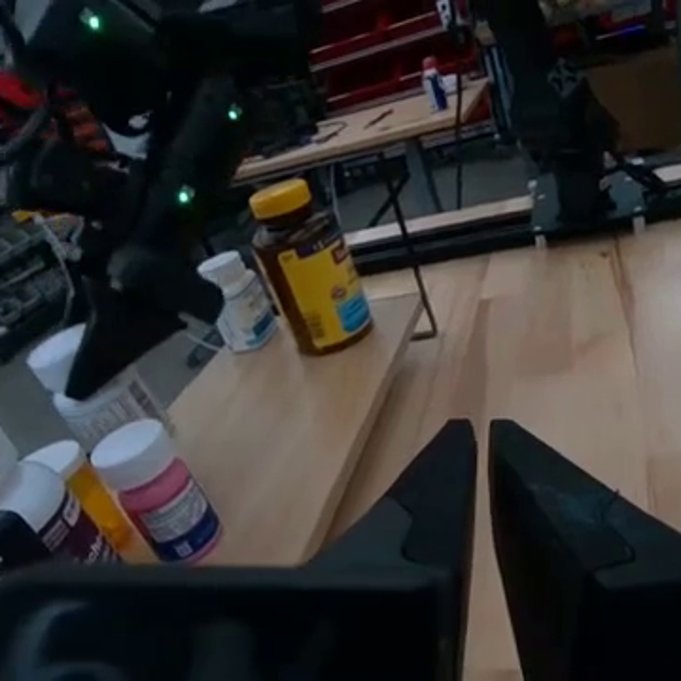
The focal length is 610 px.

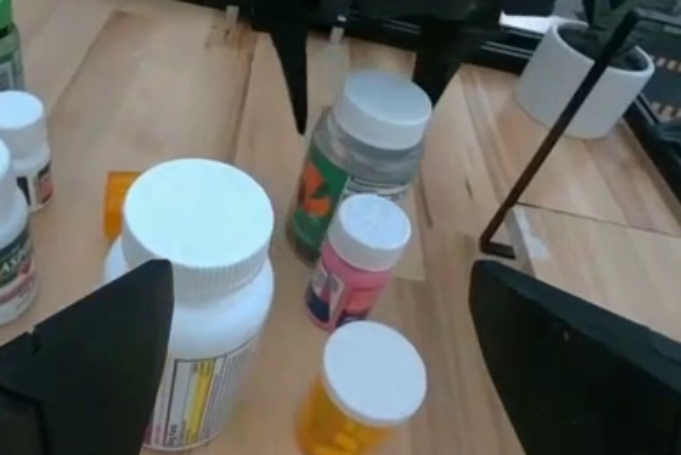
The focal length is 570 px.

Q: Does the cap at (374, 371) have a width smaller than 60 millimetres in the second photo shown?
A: Yes.
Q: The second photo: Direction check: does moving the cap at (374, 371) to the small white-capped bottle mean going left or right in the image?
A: Left.
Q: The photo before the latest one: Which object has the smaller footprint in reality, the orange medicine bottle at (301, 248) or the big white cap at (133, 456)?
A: The big white cap.
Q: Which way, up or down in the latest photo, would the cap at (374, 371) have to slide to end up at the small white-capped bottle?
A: Up.
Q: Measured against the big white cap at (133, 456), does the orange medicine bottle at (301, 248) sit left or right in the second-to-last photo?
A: Right.
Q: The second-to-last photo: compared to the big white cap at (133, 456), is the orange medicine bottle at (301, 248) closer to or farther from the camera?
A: Farther.
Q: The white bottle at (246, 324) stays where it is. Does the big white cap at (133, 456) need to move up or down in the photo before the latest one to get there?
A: Up.
